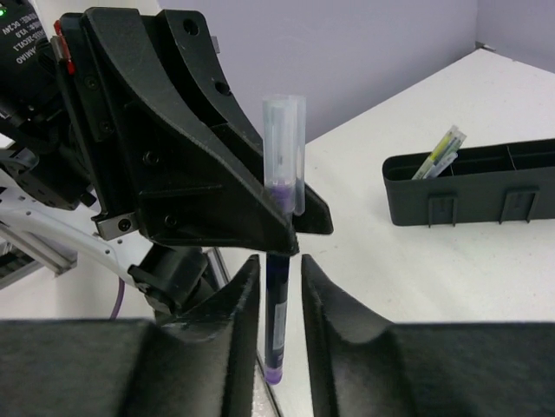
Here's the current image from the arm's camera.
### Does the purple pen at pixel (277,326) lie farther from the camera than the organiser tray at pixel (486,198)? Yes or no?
no

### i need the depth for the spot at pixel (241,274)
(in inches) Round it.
5in

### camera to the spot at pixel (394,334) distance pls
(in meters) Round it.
0.04m

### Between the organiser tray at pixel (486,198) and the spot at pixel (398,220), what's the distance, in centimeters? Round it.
12cm

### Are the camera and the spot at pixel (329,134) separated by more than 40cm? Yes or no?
yes

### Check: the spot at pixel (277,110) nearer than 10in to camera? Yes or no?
yes

